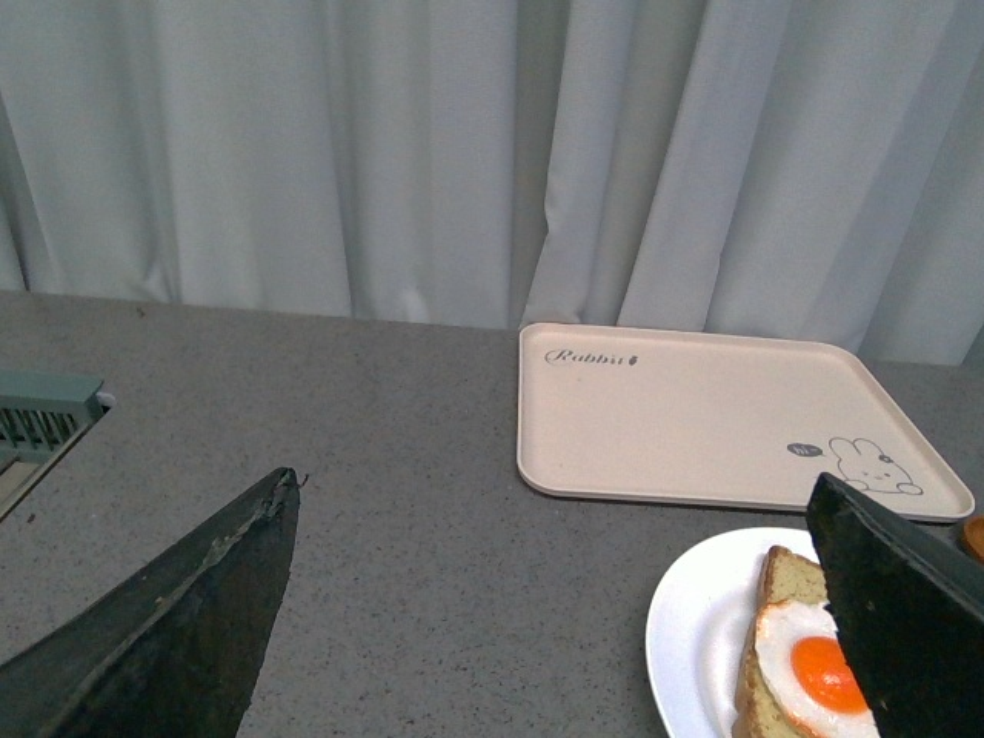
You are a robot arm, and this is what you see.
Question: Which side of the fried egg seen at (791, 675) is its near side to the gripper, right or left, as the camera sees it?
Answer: left

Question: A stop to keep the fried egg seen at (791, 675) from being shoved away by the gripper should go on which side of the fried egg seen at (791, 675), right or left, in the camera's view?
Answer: right

